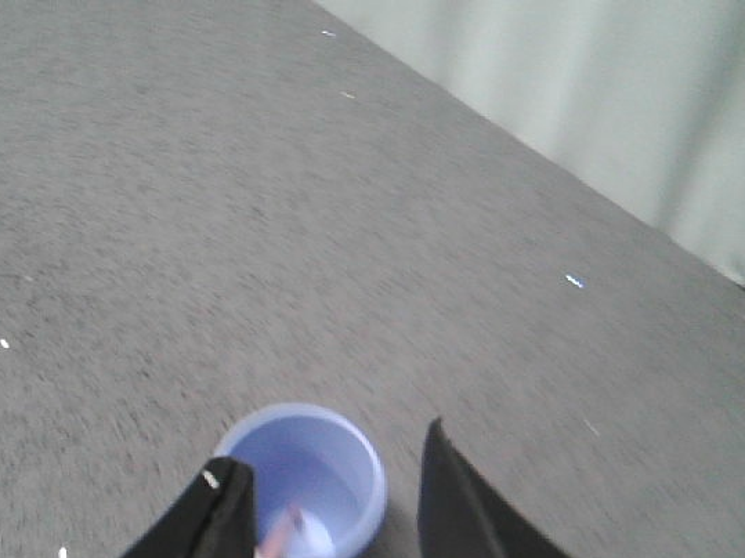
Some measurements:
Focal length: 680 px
Along the approach axis only, how far from the fingertips to the blue cup? Round it.
Approximately 20 centimetres.
